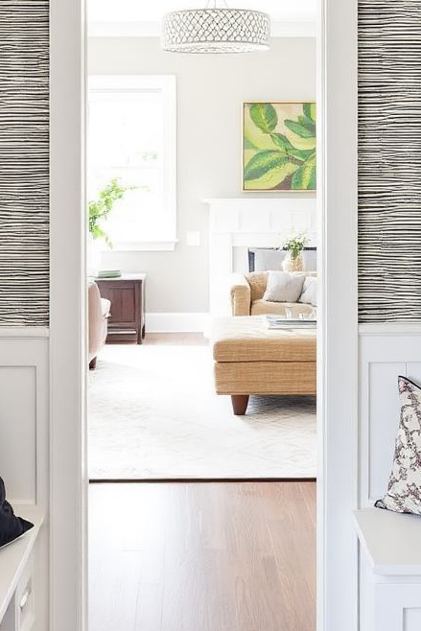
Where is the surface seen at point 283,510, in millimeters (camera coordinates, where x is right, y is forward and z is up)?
(309, 4446, -826)

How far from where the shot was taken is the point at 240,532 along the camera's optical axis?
4165 mm

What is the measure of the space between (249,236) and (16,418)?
5977 millimetres

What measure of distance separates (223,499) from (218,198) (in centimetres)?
450

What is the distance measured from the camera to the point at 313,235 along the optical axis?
8.51 m

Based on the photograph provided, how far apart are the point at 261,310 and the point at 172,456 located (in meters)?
2.37

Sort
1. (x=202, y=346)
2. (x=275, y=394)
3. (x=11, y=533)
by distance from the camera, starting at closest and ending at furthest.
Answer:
(x=11, y=533) < (x=275, y=394) < (x=202, y=346)

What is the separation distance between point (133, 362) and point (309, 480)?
2926mm

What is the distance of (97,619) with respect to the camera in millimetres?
3350

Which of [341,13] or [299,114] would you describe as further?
[299,114]

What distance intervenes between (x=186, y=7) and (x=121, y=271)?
2323 millimetres

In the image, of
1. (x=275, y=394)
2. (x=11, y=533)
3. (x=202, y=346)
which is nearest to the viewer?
(x=11, y=533)

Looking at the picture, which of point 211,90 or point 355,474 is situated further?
point 211,90

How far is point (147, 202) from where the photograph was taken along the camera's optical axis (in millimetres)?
8767

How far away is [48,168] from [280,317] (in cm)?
399

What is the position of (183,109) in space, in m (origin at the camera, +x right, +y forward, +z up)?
(-0.23, 8.64, 1.76)

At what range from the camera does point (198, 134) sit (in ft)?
28.5

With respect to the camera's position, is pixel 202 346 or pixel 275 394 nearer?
pixel 275 394

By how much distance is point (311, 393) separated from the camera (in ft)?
20.2

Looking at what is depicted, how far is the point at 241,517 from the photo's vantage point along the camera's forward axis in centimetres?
435

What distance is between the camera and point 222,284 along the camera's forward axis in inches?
338

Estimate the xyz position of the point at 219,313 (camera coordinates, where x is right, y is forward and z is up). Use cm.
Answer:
(7, 854, 3)

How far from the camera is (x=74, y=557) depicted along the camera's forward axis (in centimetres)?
279
